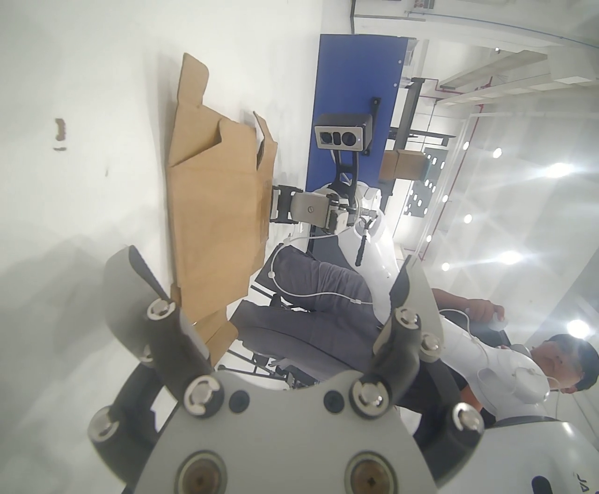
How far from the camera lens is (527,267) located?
403.1cm

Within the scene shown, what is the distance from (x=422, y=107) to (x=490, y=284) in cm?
519.8

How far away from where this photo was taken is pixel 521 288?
13.239ft

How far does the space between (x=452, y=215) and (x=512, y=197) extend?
1477 millimetres

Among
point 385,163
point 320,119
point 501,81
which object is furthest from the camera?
point 501,81

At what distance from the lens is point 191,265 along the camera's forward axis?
0.539 ft

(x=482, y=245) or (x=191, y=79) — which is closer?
(x=191, y=79)

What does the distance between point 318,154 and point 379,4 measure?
633.6cm

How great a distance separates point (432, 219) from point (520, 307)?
9.783ft

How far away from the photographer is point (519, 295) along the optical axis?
4.036 metres

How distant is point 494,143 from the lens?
5257 millimetres

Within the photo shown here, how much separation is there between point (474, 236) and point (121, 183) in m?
6.889

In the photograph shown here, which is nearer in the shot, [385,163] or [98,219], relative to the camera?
[98,219]

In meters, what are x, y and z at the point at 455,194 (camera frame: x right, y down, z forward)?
(4.621, -1.466, 6.144)

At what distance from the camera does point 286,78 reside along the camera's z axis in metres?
0.303

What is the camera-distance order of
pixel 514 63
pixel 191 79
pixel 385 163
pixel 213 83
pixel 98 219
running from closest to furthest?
pixel 98 219 < pixel 191 79 < pixel 213 83 < pixel 385 163 < pixel 514 63

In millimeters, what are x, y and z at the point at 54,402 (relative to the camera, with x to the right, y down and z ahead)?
(-107, 70, 90)

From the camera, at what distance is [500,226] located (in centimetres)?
475.0

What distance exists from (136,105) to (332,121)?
21.6cm

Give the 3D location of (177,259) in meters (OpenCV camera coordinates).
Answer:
(-0.078, 0.009, 0.152)

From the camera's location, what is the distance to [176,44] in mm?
119

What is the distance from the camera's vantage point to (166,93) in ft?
0.399

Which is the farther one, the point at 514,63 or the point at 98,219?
the point at 514,63
